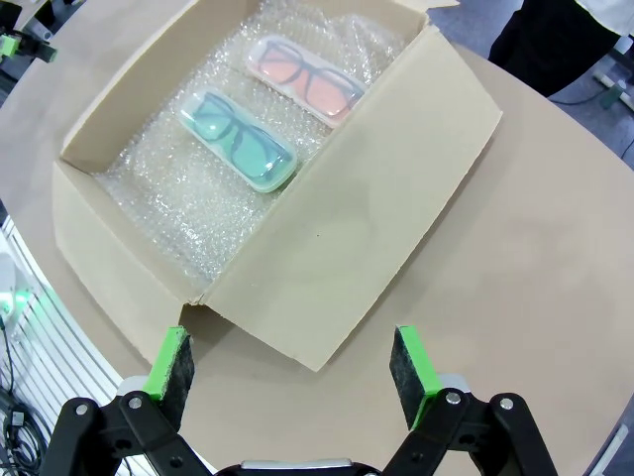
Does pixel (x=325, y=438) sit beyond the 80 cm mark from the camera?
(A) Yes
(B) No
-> B
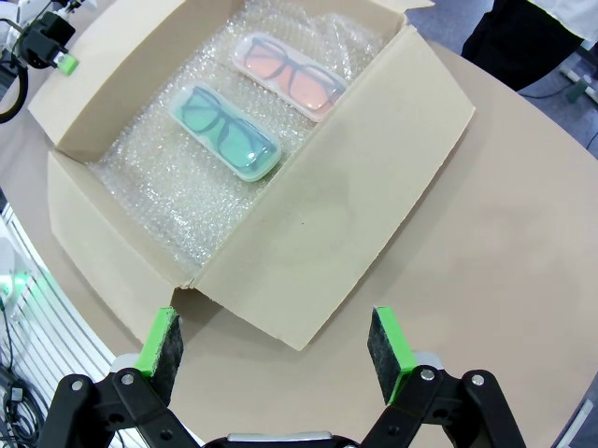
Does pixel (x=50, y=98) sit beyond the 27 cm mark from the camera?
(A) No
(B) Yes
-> B
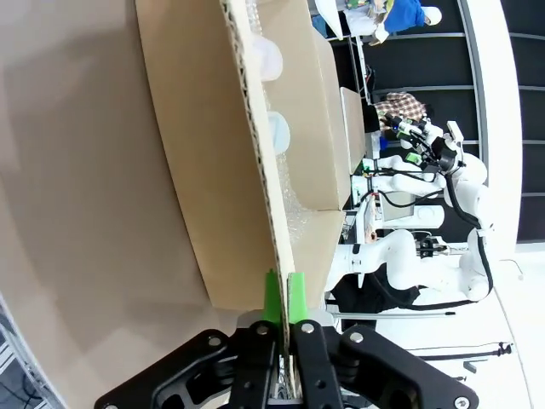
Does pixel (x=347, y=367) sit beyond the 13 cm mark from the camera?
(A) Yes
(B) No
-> B
